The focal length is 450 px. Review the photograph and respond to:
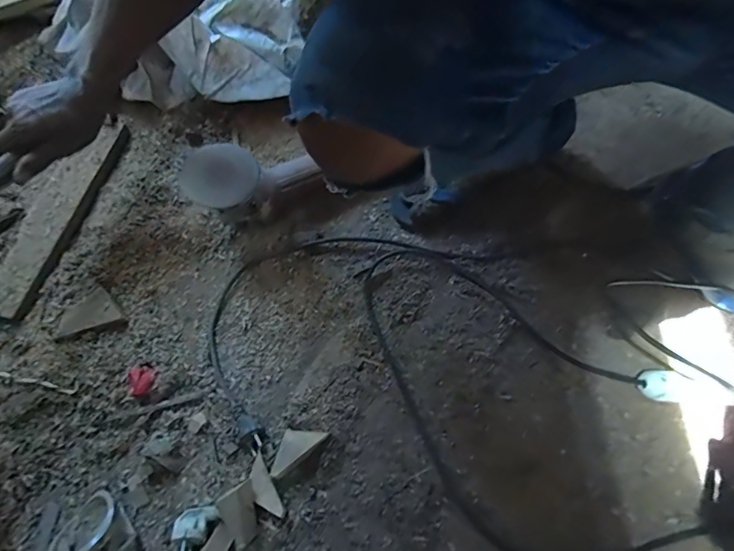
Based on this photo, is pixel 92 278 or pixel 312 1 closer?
pixel 92 278

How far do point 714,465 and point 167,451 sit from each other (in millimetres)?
612

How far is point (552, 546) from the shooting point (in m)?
0.47

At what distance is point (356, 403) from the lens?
0.54m

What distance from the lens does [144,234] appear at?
2.092 feet

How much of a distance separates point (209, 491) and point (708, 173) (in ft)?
2.21

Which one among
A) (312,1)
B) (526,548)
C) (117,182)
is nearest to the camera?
(526,548)

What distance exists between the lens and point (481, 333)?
0.57 meters

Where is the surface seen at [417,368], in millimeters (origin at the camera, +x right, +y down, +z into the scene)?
(63, 117, 560)

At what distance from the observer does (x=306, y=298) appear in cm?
60.5

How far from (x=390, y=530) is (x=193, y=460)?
0.24 meters

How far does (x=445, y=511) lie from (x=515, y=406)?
145 mm

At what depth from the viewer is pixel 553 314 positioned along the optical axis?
0.57 m

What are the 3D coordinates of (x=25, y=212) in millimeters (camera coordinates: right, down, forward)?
(-488, -89, 639)

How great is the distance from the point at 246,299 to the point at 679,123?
2.276ft

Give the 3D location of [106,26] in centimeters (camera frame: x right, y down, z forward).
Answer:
(-26.9, -25.7, 46.3)

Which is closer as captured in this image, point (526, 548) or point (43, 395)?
point (526, 548)

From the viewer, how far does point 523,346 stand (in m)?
0.56

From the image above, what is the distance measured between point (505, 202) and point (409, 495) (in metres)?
0.41

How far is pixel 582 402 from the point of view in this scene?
0.53 m

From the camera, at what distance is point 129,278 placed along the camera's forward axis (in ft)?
2.01

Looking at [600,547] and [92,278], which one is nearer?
[600,547]

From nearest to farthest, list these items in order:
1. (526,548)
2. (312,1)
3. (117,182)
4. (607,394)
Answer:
(526,548)
(607,394)
(117,182)
(312,1)
